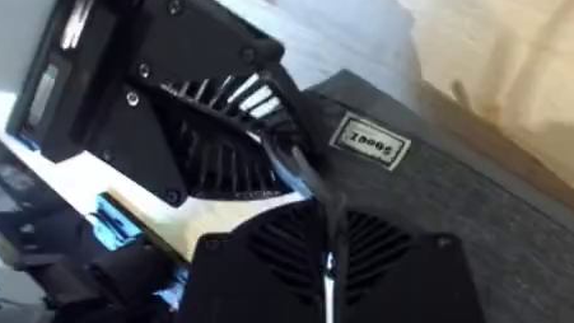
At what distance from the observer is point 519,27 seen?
0.238 meters

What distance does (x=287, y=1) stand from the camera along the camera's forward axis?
1.058 ft

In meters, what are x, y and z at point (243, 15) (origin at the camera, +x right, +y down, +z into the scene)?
(-0.031, -0.107, 0.349)

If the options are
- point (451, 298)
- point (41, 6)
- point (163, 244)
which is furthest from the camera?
point (163, 244)

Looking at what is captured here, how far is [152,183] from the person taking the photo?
22.5 cm

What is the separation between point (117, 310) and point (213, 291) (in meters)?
0.370

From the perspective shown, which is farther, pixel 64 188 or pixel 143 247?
pixel 64 188

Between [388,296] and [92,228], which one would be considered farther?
[92,228]

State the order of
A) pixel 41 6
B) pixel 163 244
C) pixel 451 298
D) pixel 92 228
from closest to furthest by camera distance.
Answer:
pixel 451 298, pixel 41 6, pixel 163 244, pixel 92 228

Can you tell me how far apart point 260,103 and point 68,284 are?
1.035 feet

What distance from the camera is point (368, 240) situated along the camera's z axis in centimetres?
14.5

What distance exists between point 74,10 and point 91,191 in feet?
1.362

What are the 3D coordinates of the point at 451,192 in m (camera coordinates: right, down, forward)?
(0.079, 0.015, 0.217)

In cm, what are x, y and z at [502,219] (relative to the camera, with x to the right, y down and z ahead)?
(10.1, 2.7, 21.1)

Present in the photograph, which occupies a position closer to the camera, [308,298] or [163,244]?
[308,298]

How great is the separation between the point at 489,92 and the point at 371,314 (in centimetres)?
18.6

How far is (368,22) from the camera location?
11.43 inches

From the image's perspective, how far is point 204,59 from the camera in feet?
0.664

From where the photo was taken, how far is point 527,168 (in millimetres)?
255

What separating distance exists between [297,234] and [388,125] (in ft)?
0.325

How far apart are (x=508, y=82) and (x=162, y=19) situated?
0.592 feet

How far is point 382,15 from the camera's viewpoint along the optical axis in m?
0.283

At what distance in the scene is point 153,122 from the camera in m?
0.213
